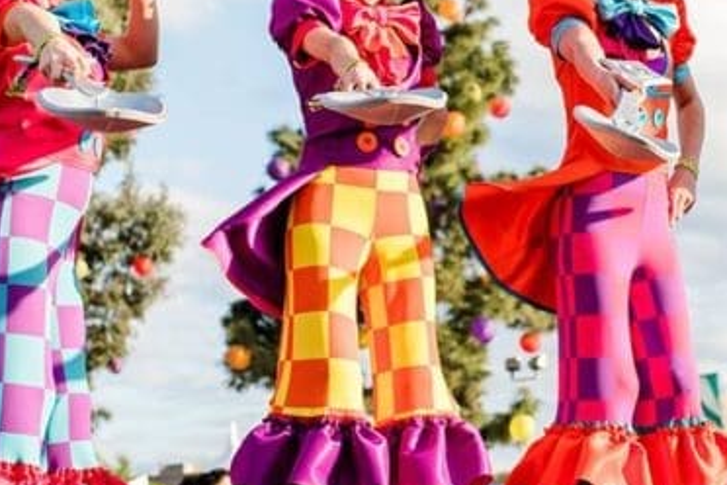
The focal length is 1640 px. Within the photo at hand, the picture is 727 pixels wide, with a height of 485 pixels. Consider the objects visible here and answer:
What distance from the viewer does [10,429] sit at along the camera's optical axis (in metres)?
4.37

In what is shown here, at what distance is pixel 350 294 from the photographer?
4.39 meters

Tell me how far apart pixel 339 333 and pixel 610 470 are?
82 cm

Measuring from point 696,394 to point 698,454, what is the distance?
0.19 metres

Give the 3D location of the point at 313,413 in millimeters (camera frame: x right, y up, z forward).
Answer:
(-128, -441, 4282)

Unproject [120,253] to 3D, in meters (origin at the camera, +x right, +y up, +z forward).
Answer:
(-3.15, -0.14, 21.62)

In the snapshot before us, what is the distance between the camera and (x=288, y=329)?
14.5 ft

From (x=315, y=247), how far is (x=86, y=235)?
1776 cm

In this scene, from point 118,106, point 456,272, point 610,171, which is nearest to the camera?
point 118,106

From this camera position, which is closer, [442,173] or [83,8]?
[83,8]

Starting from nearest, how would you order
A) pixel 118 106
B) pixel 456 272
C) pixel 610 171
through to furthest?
pixel 118 106 → pixel 610 171 → pixel 456 272

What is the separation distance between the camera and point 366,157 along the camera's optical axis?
4.50 m

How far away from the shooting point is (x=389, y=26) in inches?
182

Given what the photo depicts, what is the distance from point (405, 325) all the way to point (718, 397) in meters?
1.62

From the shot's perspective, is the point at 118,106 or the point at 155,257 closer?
the point at 118,106

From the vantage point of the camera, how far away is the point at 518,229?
16.0ft

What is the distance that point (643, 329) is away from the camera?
15.5 feet

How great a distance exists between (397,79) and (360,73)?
33 cm

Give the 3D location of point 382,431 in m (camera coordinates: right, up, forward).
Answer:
(0.05, -0.49, 4.34)

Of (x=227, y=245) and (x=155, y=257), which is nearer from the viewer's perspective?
(x=227, y=245)

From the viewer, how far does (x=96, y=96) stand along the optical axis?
159 inches

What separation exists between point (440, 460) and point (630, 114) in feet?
3.49

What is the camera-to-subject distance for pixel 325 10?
4517mm
